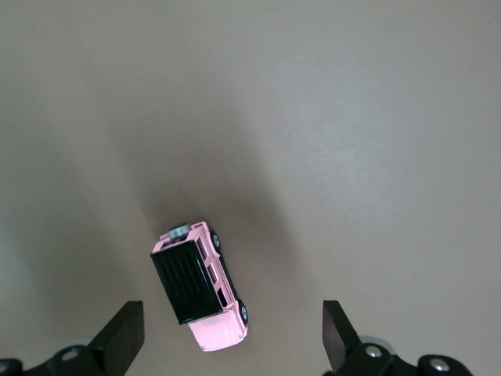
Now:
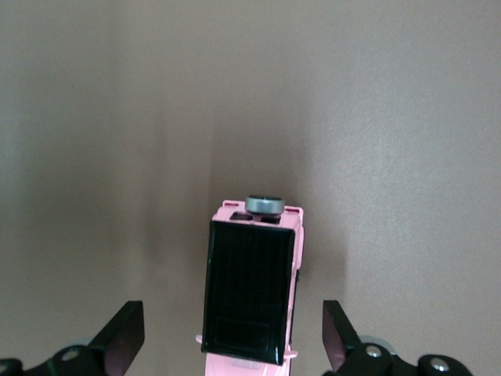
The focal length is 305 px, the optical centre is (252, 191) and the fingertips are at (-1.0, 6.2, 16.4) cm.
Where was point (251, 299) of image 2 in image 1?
[189, 285]
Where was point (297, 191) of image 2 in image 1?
[201, 206]
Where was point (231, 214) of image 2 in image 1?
[161, 244]
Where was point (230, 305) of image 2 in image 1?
[181, 293]
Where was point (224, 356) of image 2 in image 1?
[196, 321]
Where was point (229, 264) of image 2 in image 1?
[170, 273]
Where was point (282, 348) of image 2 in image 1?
[217, 302]
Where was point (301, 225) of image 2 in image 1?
[207, 230]
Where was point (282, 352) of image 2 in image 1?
[219, 304]
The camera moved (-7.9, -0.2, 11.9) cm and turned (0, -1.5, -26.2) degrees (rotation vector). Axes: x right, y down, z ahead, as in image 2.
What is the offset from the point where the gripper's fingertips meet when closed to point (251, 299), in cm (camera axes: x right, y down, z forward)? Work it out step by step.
Match in image 1: (189, 285)
Lens distortion: small
With the camera's turn undone = (189, 285) rotated by (0, 1.5, 26.2) degrees = (162, 249)
Parallax in x = 162 − 251 = -89 px
Pixels from centre = 162 − 252 = -90 px
Depth = (focal length × move right − pixels from centre × move ahead) / parallax = (305 × (-7.9) − (-90) × 11.9) / (-89) = (-2409.5 − (-1071)) / (-89) = -1338.5 / (-89) = 15.0 cm
Right of the camera = (x − centre x) × depth / focal length = (251 − 252) × 15.0 / 305 = 0.0 cm
Down from the camera = (y − centre y) × depth / focal length = (299 − 191) × 15.0 / 305 = 5.3 cm
From the fingertips = (right, down, depth) − fingertips = (0.0, 5.3, 15.0) − (-1.0, 6.2, 16.4) = (1.0, -0.9, -1.4) cm
Would the fingertips close on that exact spot? yes
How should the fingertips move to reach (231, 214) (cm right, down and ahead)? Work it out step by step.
Match in image 1: (161, 244)
Lens distortion: small
With the camera's turn undone = (161, 244) rotated by (0, 1.5, 26.2) degrees = (155, 200)
Parallax in x = 155 − 231 = -76 px
Pixels from centre = 155 − 252 = -97 px
Depth = (focal length × move right − pixels from centre × move ahead) / parallax = (305 × (-7.9) − (-97) × 11.9) / (-76) = (-2409.5 − (-1154.3)) / (-76) = -1255.2 / (-76) = 16.5 cm
Right of the camera = (x − centre x) × depth / focal length = (231 − 252) × 16.5 / 305 = -1.1 cm
Down from the camera = (y − centre y) × depth / focal length = (214 − 191) × 16.5 / 305 = 1.2 cm
From the fingertips = (right, down, depth) − fingertips = (-1.1, 1.2, 16.5) − (-1.0, 6.2, 16.4) = (-0.1, -5.0, 0.1) cm
Would the fingertips close on that exact spot? no
